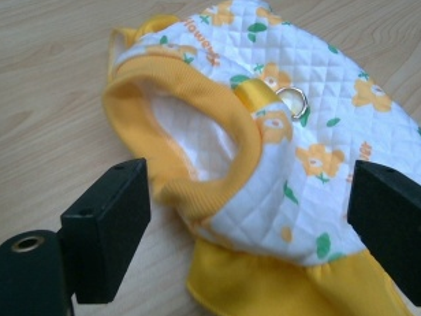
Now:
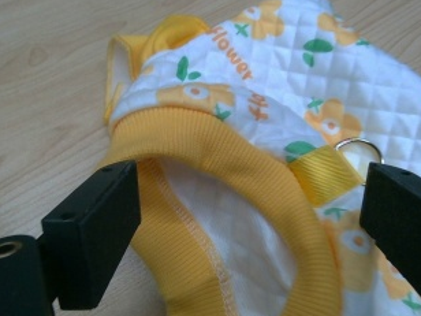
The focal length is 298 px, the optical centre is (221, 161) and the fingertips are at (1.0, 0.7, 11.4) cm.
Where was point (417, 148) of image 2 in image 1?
[326, 87]
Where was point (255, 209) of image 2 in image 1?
[211, 119]
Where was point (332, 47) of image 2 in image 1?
[266, 27]
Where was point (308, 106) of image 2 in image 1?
[254, 69]
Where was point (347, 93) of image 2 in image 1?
[279, 57]
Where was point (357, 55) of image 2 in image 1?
[282, 30]
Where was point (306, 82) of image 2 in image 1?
[252, 53]
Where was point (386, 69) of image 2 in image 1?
[302, 38]
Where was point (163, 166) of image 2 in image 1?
[150, 104]
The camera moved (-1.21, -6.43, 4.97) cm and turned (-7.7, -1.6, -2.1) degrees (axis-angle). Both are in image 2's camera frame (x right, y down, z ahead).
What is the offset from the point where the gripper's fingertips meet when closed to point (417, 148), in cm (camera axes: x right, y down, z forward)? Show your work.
Same point in image 1: (326, 87)
Lens distortion: small
Without the rotation = (326, 87) rotated by (7.7, 1.6, 2.1) degrees = (344, 46)
Shift in y = 46 - 148 = -102 px
Pixels from centre = 46 - 161 = -115 px
Depth = (focal length × move down - pixels from centre × move ahead) / shift = (298 × (-6.43) - (-115) × 4.97) / (-102) = (-1916.14 - (-571.55)) / (-102) = -1344.59 / (-102) = 13.2 cm
Right of the camera = (x - centre x) × depth / focal length = (417 - 221) × 13.2 / 298 = 8.7 cm
Down from the camera = (y - centre y) × depth / focal length = (148 - 161) × 13.2 / 298 = -0.6 cm
From the fingertips = (right, down, depth) - fingertips = (8.7, -0.6, 13.2) - (1.0, 0.7, 11.4) = (7.7, -1.3, 1.8) cm
Between the fingers? no
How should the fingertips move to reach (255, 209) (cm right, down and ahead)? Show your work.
Same point in image 1: (211, 119)
Lens distortion: small
Without the rotation = (211, 119) rotated by (7.7, 1.6, 2.1) degrees = (222, 77)
Shift in y = 77 - 209 = -132 px
Pixels from centre = 77 - 161 = -84 px
Depth = (focal length × move down - pixels from centre × move ahead) / shift = (298 × (-6.43) - (-84) × 4.97) / (-132) = (-1916.14 - (-417.48)) / (-132) = -1498.66 / (-132) = 11.4 cm
Right of the camera = (x - centre x) × depth / focal length = (255 - 221) × 11.4 / 298 = 1.3 cm
Down from the camera = (y - centre y) × depth / focal length = (209 - 161) × 11.4 / 298 = 1.8 cm
From the fingertips = (right, down, depth) - fingertips = (1.3, 1.8, 11.4) - (1.0, 0.7, 11.4) = (0.3, 1.1, 0.0) cm
Between the fingers? maybe
